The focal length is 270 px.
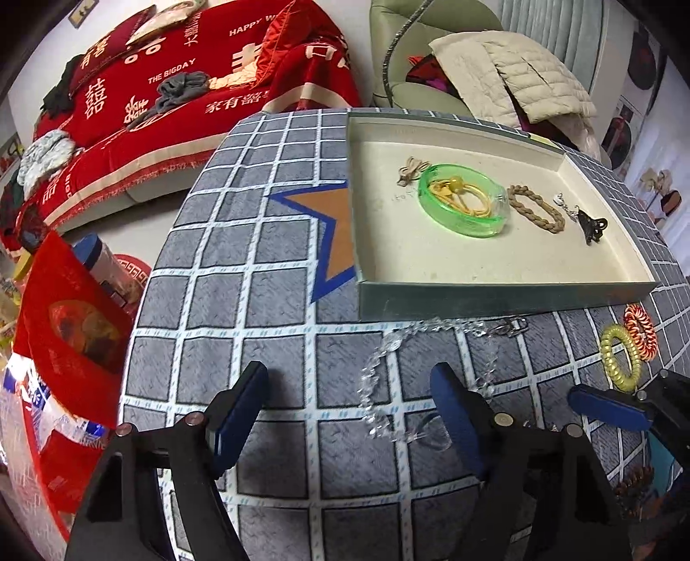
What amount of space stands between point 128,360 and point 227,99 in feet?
3.171

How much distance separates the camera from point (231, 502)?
0.287 feet

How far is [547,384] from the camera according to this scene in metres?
0.116

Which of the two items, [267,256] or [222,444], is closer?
[222,444]

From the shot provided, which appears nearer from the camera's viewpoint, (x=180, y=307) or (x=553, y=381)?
(x=553, y=381)

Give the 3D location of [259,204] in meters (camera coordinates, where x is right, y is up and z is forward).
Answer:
(-0.069, 0.071, 0.191)

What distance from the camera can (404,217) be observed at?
18.0 cm

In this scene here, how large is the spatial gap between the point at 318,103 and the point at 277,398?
82.7 cm

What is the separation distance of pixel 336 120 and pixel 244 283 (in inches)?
10.24

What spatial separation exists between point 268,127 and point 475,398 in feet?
1.156

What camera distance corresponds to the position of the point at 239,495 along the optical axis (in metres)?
0.090

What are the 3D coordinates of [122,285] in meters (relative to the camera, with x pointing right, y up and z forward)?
(-0.397, 0.018, 0.342)

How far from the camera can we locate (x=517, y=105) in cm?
43.1

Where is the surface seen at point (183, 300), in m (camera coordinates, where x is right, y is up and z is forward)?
(-0.104, -0.003, 0.145)

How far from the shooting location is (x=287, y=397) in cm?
11.8

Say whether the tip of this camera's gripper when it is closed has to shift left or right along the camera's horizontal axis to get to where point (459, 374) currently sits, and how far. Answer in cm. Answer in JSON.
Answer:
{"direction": "right", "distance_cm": 5.7}

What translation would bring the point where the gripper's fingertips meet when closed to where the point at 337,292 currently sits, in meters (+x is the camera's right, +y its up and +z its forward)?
(-0.006, 0.036, 0.019)

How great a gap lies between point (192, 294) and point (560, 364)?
0.768 ft

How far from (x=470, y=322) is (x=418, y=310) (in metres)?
0.037

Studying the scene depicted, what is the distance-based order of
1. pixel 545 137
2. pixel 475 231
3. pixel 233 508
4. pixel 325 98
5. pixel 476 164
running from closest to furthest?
pixel 233 508 < pixel 475 231 < pixel 476 164 < pixel 545 137 < pixel 325 98

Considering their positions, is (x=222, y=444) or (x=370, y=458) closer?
(x=222, y=444)

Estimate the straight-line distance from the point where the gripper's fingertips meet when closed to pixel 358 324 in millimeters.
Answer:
22

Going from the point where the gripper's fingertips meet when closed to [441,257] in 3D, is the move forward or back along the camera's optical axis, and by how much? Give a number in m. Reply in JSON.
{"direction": "forward", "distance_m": 0.031}

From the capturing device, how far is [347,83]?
617mm

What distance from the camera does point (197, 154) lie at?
749mm

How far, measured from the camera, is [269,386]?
0.390 feet

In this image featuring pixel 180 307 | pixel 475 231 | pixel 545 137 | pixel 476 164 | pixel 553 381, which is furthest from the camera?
pixel 545 137
